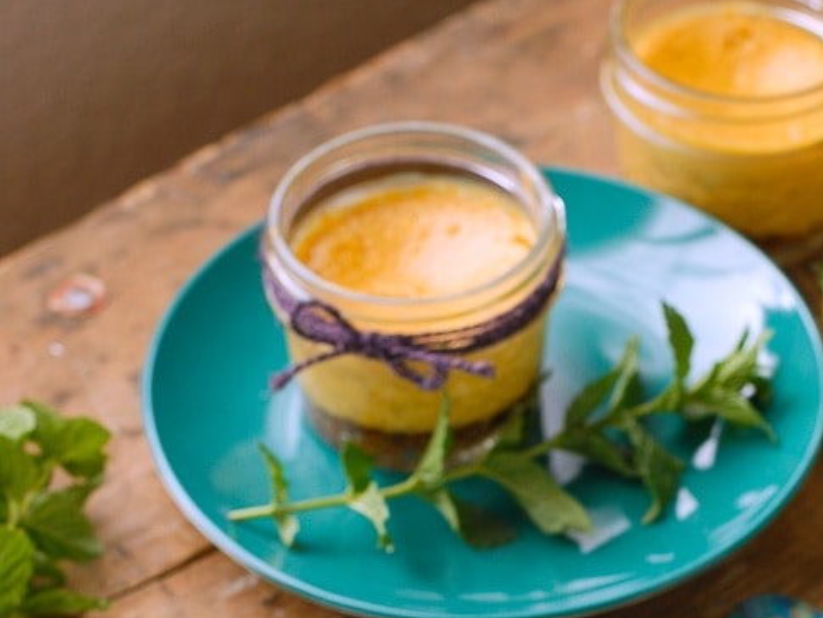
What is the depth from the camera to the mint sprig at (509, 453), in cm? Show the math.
Edge pixels: (231, 521), (766, 333)
True size parallel to the image plane ≈ 12.8 cm
Size in pixels = √((766 − 231)² + (521 − 333)²) = 567 px
Focal length ≈ 3800 px
Distance from the camera = focal length × true size / size in pixels = 3800 × 12.8 / 567 = 85.8 cm
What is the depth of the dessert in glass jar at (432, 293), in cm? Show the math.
Edge pixels: (408, 121), (408, 464)
True size parallel to the image plane ≈ 7.9 cm
Size in pixels = 464 − 121 = 343 px
Distance from the camera = focal length × true size / size in pixels = 3800 × 7.9 / 343 = 87.5 cm
